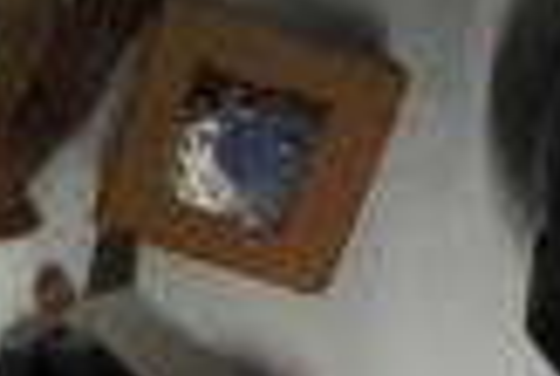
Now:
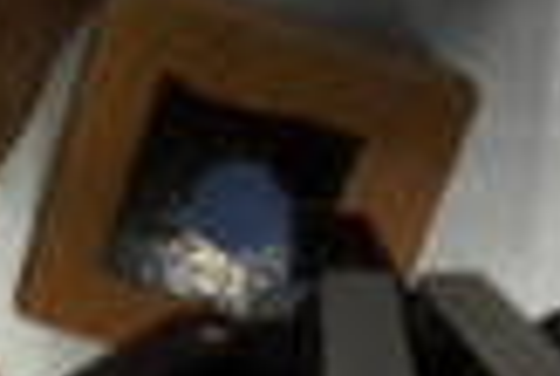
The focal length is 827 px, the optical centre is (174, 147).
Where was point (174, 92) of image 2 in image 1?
[206, 73]
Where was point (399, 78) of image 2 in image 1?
[356, 66]
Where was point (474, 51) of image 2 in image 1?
[412, 50]
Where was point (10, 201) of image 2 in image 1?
[88, 145]
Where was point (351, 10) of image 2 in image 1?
[327, 19]
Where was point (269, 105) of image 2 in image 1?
[270, 82]
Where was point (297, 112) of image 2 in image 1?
[288, 87]
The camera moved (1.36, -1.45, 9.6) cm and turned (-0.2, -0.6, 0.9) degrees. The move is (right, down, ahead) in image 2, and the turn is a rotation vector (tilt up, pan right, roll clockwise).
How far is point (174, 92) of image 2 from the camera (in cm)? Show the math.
Match in image 1: (206, 73)
Lens distortion: small
With the camera's turn undone = (206, 73) rotated by (0.2, 0.6, -0.9) degrees = (213, 69)
Parallax in x = 213 - 174 = 39 px
Pixels from centre = 213 - 174 = 39 px
Depth = (focal length * move right - pixels from centre * move ahead) / parallax = (827 * 1.36 - 39 * 9.6) / 39 = (1124.72 - 374.4) / 39 = 750.32 / 39 = 19.2 cm
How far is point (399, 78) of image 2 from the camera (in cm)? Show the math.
Match in image 1: (356, 66)
Lens distortion: small
With the camera's turn undone = (356, 66) rotated by (0.2, 0.6, -0.9) degrees = (364, 60)
Parallax in x = 364 - 399 = -35 px
Pixels from centre = 364 - 174 = 190 px
Depth = (focal length * move right - pixels from centre * move ahead) / parallax = (827 * 1.36 - 190 * 9.6) / (-35) = (1124.72 - 1824) / (-35) = -699.28 / (-35) = 20.0 cm
